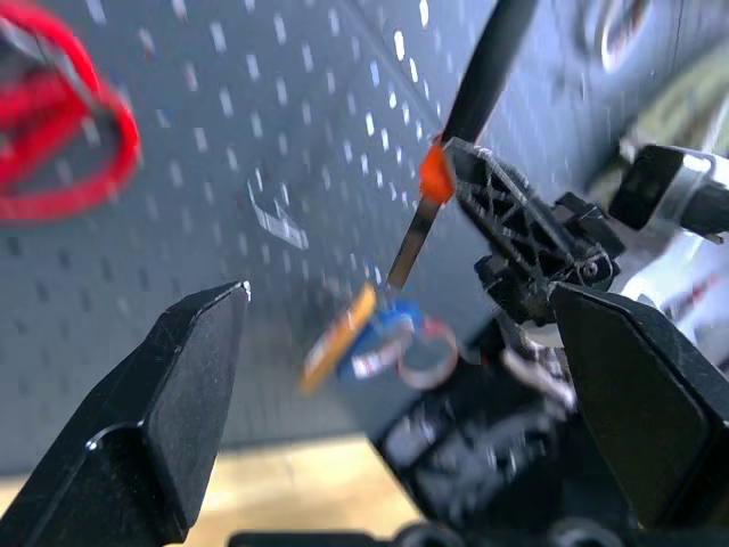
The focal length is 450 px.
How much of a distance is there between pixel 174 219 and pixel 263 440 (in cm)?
35.3

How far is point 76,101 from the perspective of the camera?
0.193 m

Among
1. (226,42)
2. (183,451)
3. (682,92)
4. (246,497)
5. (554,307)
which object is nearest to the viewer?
(183,451)

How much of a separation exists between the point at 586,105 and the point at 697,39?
24.6 cm

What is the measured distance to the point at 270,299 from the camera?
37.1cm

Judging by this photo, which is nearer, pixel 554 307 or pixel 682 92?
pixel 554 307

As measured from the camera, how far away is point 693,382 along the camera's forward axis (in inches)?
2.57

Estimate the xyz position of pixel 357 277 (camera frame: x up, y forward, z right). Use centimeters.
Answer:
(-0.2, 43.9, -0.7)

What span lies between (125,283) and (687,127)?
66.1 centimetres

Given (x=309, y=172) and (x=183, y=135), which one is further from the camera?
(x=309, y=172)

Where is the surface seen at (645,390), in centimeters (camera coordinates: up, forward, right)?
(-1.9, 7.4, 4.7)

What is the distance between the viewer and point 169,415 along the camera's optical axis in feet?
0.215

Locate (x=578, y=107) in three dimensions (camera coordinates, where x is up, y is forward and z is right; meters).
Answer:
(0.185, 0.491, 0.236)

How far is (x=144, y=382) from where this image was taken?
2.57 inches

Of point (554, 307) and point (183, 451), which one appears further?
point (554, 307)

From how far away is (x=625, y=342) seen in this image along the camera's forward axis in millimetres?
79

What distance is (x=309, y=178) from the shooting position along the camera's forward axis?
0.312m

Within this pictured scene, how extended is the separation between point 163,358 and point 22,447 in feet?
1.097

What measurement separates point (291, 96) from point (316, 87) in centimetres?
1.8

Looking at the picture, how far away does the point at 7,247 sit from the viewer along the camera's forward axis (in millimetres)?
219

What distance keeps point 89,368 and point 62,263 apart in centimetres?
9.3

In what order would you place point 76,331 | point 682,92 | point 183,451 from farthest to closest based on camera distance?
point 682,92 > point 76,331 > point 183,451

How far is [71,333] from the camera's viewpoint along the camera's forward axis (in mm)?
277
